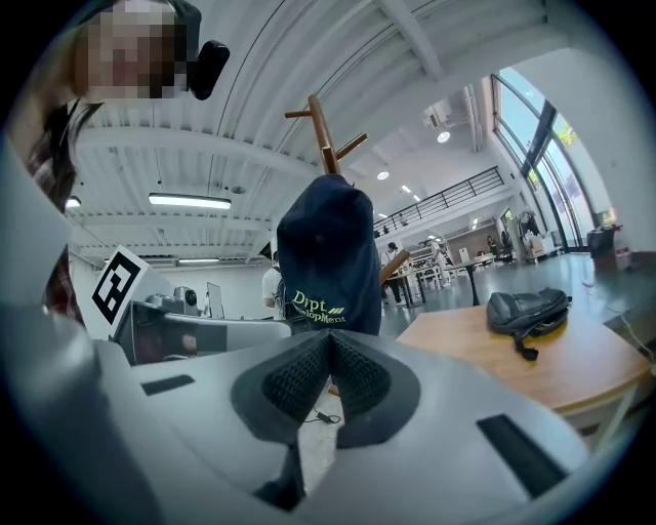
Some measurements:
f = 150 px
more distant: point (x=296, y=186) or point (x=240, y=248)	Point (x=240, y=248).
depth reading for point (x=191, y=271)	13.3 feet.
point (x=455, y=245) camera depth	19.7 feet.
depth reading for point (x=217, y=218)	9.3 feet.
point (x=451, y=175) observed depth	15.2 feet.
